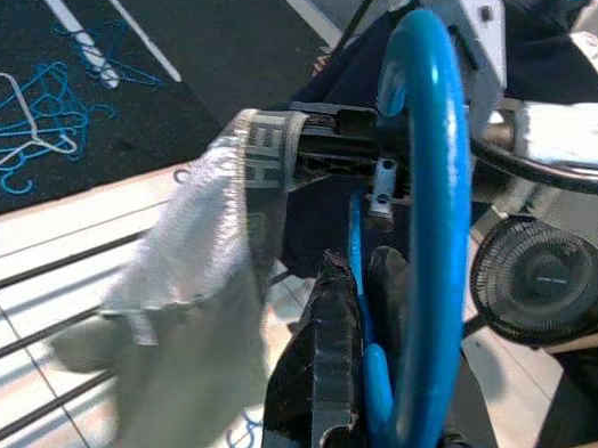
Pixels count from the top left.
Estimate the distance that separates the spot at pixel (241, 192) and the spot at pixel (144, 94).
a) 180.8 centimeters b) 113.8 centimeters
b)
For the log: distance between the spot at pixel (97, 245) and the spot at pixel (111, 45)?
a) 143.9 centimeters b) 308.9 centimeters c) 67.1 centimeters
c)
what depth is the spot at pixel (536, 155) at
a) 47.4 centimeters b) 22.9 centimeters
b)
